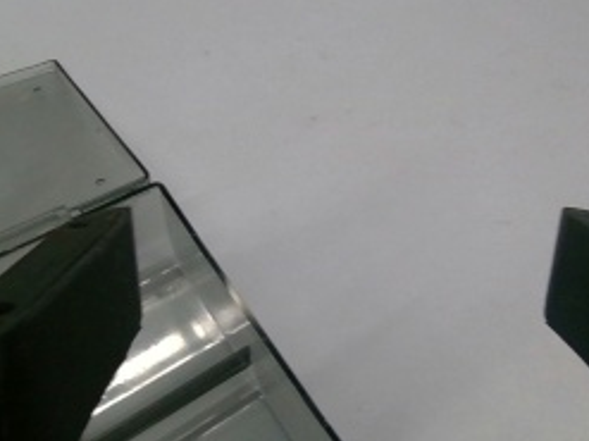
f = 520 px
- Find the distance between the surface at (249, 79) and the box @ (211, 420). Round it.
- roughly 17cm
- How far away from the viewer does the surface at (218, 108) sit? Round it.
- roughly 26cm
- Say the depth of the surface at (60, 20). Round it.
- roughly 29cm
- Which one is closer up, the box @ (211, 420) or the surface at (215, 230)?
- the box @ (211, 420)
